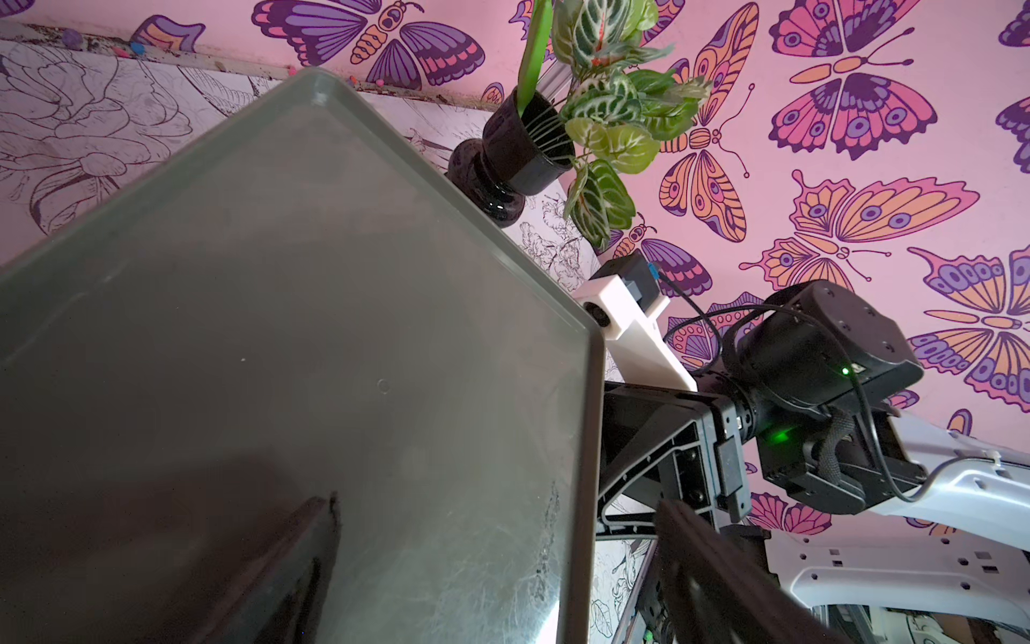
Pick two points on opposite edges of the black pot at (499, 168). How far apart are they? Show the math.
Actual size ≈ 8.3 cm
Edges: (485, 126), (544, 187)
Apparent size = √((544 - 485)² + (187 - 126)²) = 85 px
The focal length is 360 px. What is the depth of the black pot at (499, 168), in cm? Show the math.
Distance = focal length · actual size / apparent size = 360 · 8.3 / 85 = 35.2 cm
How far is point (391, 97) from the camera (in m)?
0.489
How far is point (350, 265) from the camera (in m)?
0.136
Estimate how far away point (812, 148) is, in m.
0.544
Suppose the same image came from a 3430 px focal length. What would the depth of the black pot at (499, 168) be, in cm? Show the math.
Distance = focal length · actual size / apparent size = 3430 · 8.3 / 85 = 334.9 cm
